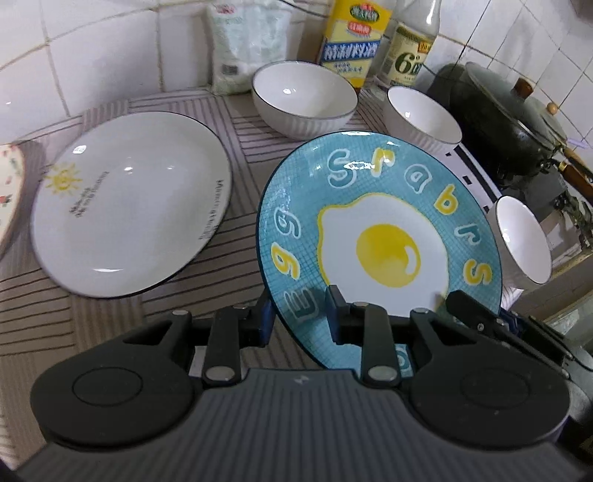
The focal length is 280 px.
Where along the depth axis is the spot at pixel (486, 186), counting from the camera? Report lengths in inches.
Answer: 14.4 inches.
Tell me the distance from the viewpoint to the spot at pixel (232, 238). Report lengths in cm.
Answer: Roughly 23.4 centimeters from the viewpoint.
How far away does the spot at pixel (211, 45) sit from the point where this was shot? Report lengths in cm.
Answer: Looks like 30.2 centimeters.
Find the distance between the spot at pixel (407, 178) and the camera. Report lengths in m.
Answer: It's about 0.217 meters away.
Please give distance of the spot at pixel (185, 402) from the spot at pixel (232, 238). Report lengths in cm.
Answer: About 19.2 centimeters.
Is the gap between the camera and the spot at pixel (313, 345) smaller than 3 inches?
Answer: no
